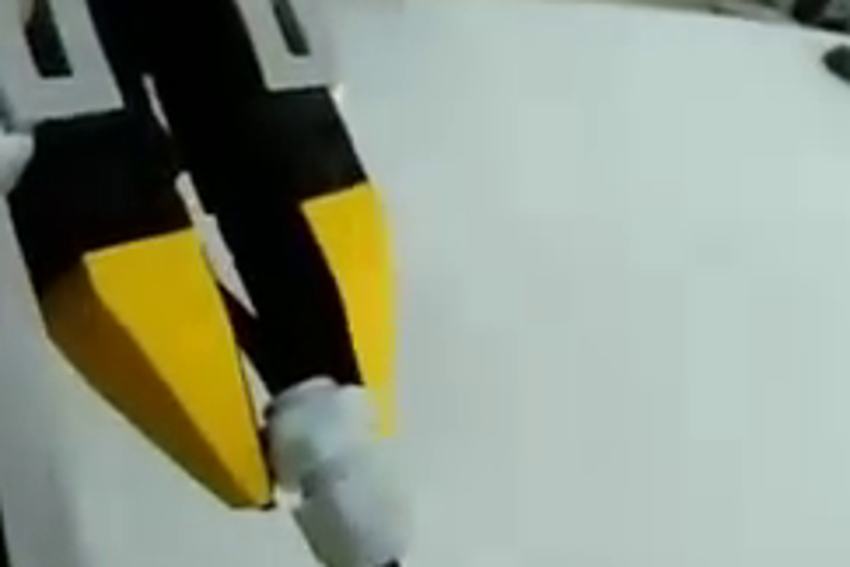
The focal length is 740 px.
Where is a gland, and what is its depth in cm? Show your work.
Location: (327, 456)
Edges: (288, 499), (388, 457)
Apparent size = sqrt((388 - 288)^2 + (499 - 457)^2) = 108 px
Physical size ≈ 1.7 cm
Depth = focal length * physical size / apparent size = 740 * 1.7 / 108 = 11.6 cm
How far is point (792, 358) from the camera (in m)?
0.420
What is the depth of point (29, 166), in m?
0.099
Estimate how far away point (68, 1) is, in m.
0.108
